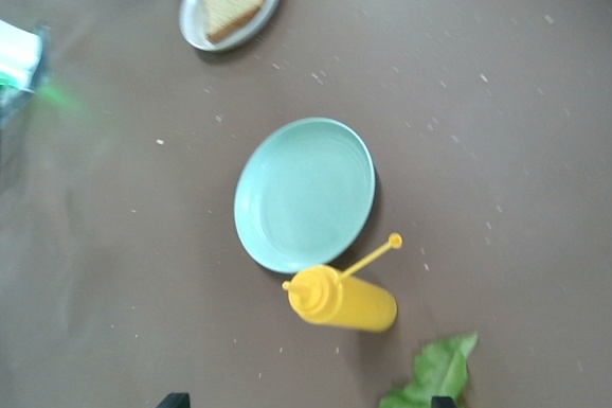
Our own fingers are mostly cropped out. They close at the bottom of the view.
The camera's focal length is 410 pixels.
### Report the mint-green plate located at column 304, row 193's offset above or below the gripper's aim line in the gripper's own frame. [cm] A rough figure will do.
10 cm up.

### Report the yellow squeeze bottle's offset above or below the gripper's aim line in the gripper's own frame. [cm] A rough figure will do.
1 cm up.

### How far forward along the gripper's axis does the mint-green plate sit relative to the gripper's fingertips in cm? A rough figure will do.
Roughly 38 cm.

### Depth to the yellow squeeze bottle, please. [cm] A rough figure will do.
Roughly 32 cm.

